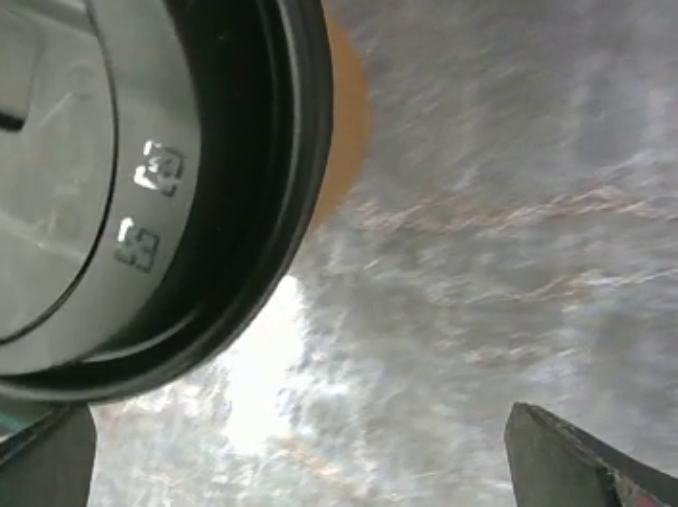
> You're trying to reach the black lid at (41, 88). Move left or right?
The answer is left.
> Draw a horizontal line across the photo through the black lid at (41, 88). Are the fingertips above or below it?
The fingertips appear below the black lid at (41, 88) in the photo.
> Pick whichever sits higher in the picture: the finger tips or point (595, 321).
Point (595, 321) is higher in the picture.
